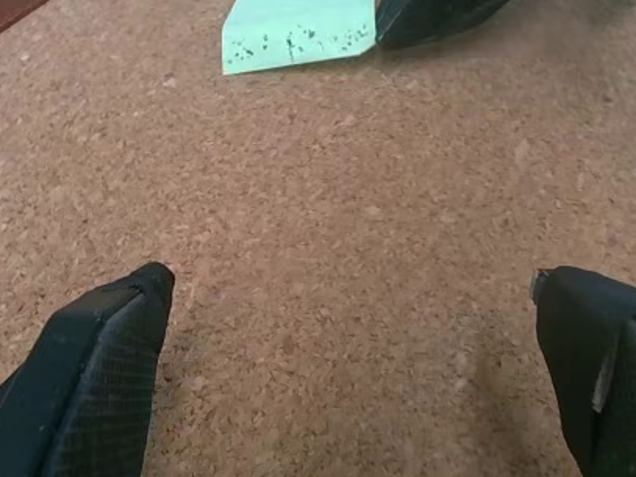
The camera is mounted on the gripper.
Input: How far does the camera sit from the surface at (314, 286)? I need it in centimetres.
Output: 14 centimetres.
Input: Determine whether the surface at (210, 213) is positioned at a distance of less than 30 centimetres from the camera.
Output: Yep.
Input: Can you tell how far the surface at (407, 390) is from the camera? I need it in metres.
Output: 0.13 metres.
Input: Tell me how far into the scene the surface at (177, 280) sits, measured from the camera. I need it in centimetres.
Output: 15 centimetres.
